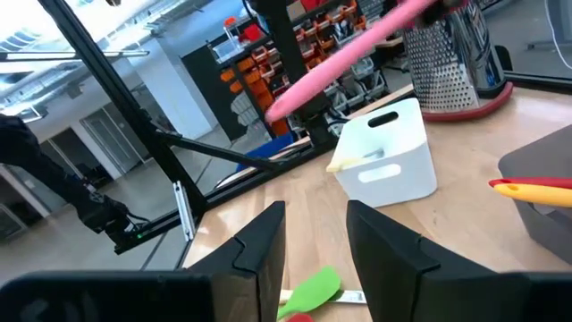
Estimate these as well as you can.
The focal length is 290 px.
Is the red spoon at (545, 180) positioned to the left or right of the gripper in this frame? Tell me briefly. Right.
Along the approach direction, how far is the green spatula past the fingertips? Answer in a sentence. It's 170 millimetres.
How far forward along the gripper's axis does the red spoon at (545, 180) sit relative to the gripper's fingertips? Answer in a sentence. The red spoon at (545, 180) is 98 millimetres ahead.
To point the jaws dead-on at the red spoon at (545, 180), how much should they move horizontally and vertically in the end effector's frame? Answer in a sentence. To line the gripper up with the red spoon at (545, 180) in its own frame, it should move 179 millimetres right and 30 millimetres down.
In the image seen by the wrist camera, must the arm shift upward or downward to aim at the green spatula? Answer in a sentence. It has to go down to point at the green spatula.
